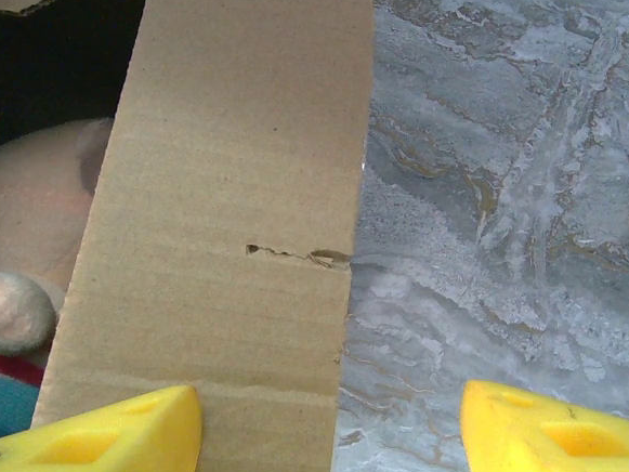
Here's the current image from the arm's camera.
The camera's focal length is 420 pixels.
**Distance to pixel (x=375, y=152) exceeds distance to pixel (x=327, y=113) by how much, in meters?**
0.166 m

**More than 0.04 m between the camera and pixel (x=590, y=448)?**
Yes

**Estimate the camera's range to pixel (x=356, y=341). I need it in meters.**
0.248 m

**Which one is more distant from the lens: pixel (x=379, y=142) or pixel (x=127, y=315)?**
Pixel (x=379, y=142)

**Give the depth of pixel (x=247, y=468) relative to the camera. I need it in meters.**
0.091 m

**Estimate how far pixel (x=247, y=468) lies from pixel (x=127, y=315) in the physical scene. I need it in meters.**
0.043 m

